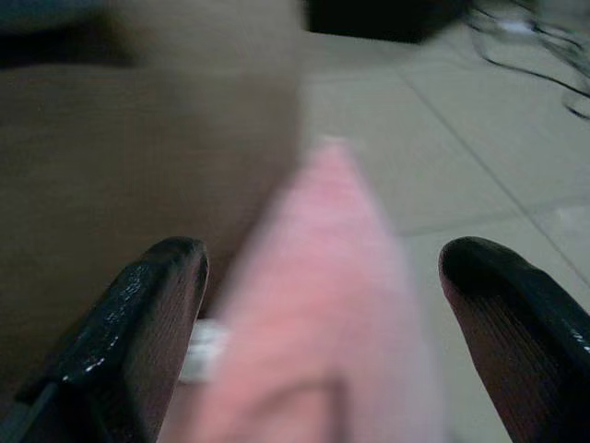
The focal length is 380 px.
Question: Check which of the spot at pixel column 370, row 294 and the spot at pixel column 330, row 151 is farther from the camera.
Answer: The spot at pixel column 330, row 151 is further.

Question: I'm checking: the spot at pixel column 393, row 333 further than 30 cm from the camera? True or false?
Answer: False.

Question: camera to the spot at pixel column 229, row 145 distance pls
A rough figure will do.
Answer: Maybe 25 cm.

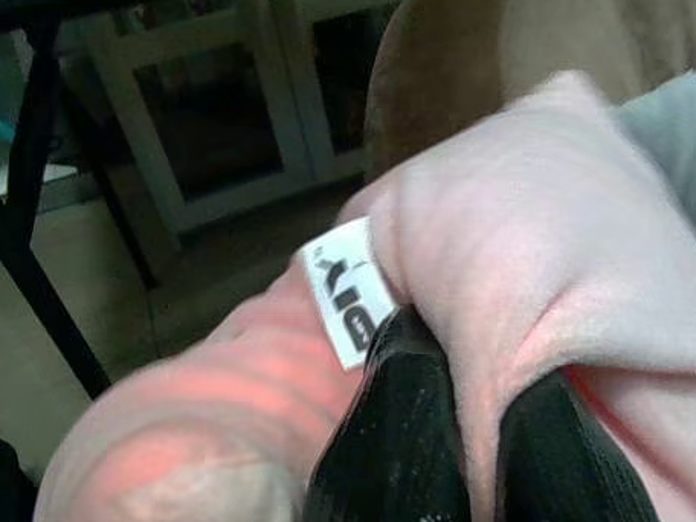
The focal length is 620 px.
Question: I'm checking: the spot at pixel column 495, row 194 further than 5 cm from the camera? True or false?
Answer: True.

Question: camera to the spot at pixel column 635, row 63 distance pls
A rough figure will do.
Answer: Maybe 51 cm.

